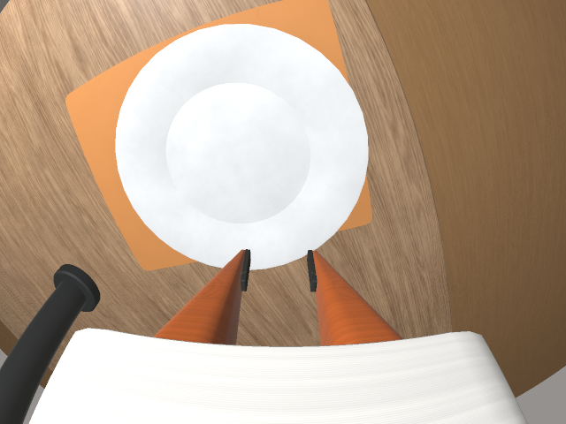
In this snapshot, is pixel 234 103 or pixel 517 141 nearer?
pixel 234 103

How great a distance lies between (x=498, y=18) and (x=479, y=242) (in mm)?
1092

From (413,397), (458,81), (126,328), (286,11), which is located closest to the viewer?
(413,397)

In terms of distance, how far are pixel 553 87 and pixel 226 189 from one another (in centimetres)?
157.6

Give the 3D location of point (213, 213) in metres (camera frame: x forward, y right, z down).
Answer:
(0.316, -0.078, 0.001)

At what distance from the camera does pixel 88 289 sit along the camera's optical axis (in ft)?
1.20

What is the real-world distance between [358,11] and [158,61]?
7.70 inches

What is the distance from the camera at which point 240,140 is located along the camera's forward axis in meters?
0.28

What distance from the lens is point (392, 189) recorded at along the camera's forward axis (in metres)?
0.30

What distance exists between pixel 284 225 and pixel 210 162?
0.10m

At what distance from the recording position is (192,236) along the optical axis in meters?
0.32

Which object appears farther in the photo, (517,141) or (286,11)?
(517,141)

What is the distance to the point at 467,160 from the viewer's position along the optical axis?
1.05m

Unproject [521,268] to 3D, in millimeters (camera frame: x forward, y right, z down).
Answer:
(1334, 1488, 353)

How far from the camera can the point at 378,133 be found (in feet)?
0.91

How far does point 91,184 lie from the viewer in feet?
1.00

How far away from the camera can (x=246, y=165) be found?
0.29 m
